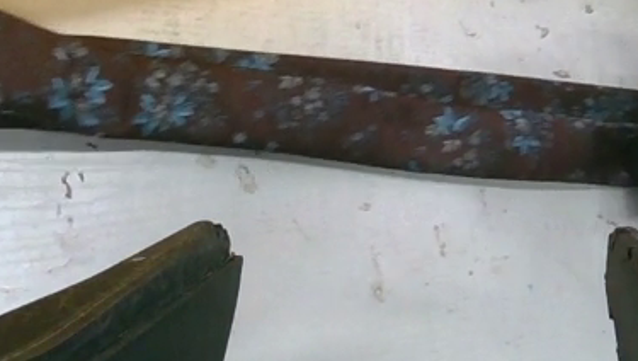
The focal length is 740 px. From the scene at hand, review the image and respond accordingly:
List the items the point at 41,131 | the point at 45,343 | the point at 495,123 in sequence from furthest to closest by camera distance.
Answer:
the point at 495,123, the point at 41,131, the point at 45,343

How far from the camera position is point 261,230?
0.295 m

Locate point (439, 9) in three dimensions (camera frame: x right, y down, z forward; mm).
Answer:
(57, -80, 340)

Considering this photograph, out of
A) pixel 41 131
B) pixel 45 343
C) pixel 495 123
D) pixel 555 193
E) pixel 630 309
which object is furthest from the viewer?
pixel 555 193

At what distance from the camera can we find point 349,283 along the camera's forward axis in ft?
1.002

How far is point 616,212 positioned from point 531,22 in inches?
4.25

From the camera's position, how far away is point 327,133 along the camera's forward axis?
11.69 inches

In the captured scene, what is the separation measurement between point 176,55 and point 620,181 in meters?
0.226

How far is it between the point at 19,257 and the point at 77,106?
53 millimetres

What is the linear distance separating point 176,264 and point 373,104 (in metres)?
0.194

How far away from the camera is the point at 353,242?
309mm

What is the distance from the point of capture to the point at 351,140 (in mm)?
301

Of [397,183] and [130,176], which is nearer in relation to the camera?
[130,176]

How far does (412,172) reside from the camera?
12.73 inches

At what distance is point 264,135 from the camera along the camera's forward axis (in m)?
0.288

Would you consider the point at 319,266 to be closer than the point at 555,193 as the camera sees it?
Yes

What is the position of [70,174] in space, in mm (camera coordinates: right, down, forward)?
(-84, -2, 272)

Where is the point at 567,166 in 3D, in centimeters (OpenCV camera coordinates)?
(12.1, -0.7, 34.4)

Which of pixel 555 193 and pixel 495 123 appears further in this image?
pixel 555 193

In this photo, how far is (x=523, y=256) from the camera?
34.1 cm

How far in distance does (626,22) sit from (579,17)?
0.036 m

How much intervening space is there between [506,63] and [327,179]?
11.3 cm

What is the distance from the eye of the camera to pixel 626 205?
14.56 inches
